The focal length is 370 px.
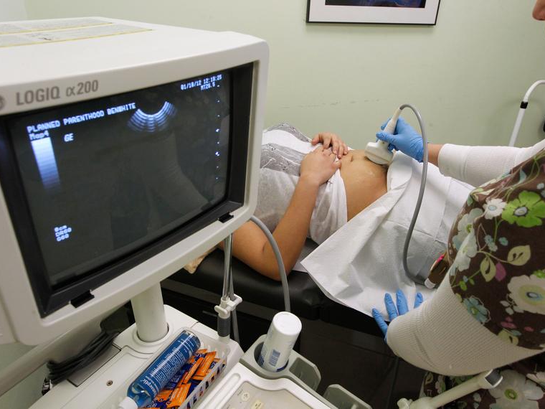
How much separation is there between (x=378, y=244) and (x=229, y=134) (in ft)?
2.48

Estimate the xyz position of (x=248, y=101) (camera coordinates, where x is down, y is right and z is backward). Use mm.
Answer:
(-149, -35, -534)

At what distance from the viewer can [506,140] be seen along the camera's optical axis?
1940 mm

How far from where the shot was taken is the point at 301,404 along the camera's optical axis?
631 millimetres

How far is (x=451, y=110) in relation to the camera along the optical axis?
1880 mm

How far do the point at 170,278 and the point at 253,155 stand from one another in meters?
0.87

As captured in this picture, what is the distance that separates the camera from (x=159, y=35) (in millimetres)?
484

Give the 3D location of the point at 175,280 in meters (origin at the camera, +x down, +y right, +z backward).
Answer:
(0.25, -0.33, -1.25)

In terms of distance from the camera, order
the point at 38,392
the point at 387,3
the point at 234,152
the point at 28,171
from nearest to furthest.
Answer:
the point at 28,171 < the point at 234,152 < the point at 38,392 < the point at 387,3

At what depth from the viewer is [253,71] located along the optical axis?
515mm

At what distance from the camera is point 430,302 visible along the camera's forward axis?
0.67 m

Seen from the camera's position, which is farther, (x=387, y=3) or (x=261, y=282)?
(x=387, y=3)

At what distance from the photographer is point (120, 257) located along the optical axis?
48 cm

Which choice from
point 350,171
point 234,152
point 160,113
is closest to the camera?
point 160,113

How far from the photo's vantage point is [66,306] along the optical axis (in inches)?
16.3

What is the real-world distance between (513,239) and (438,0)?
154cm

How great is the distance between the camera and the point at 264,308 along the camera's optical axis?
1.40m

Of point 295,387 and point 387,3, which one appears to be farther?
point 387,3

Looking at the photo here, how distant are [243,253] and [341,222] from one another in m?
0.35

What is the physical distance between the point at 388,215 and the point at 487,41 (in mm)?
1173

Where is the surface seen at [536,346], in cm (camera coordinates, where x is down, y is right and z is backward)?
(20, 38, -52)

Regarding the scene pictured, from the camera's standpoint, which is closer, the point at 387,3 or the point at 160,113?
the point at 160,113

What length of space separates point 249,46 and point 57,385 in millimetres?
624
